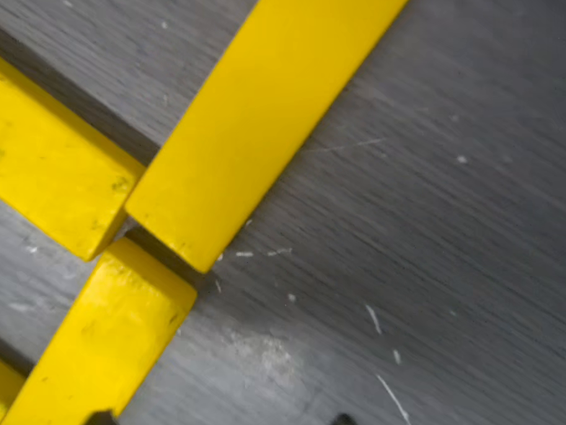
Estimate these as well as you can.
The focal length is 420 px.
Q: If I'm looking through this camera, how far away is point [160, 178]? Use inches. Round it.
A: 4 in or so.
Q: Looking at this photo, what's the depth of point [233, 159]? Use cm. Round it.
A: 10 cm or so.
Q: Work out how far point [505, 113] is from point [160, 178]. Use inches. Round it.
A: ~4 in
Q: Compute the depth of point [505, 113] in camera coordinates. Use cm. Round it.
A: About 11 cm.
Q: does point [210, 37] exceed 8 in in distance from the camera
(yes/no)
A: No.
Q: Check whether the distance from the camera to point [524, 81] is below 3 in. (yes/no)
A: No.
